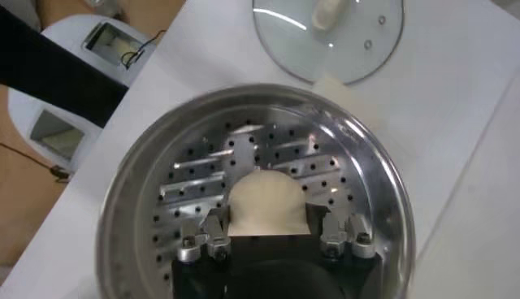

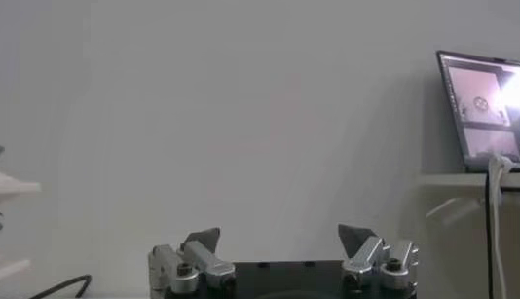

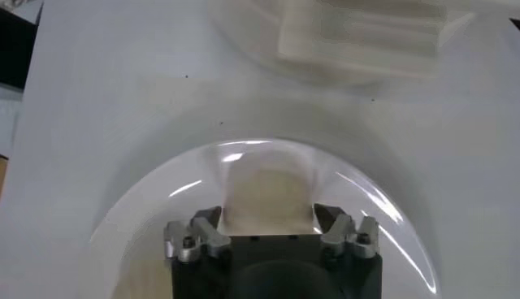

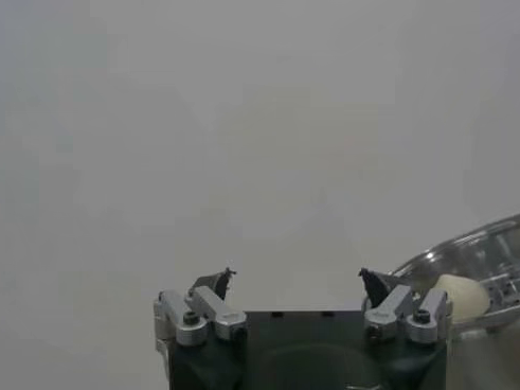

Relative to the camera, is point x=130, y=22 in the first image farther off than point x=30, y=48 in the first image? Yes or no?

Yes

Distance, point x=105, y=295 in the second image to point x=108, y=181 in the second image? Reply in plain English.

The distance of point x=105, y=295 in the second image from point x=108, y=181 in the second image is about 0.189 m.

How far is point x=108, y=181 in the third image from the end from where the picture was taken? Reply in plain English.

The estimated depth of point x=108, y=181 in the third image from the end from the camera is 0.548 m.

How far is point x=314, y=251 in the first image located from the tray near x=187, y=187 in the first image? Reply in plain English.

distance from point x=314, y=251 in the first image to the tray near x=187, y=187 in the first image is roughly 0.200 m

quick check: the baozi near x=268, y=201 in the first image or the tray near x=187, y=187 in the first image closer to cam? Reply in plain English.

For the baozi near x=268, y=201 in the first image versus the tray near x=187, y=187 in the first image, closer to the camera is the baozi.

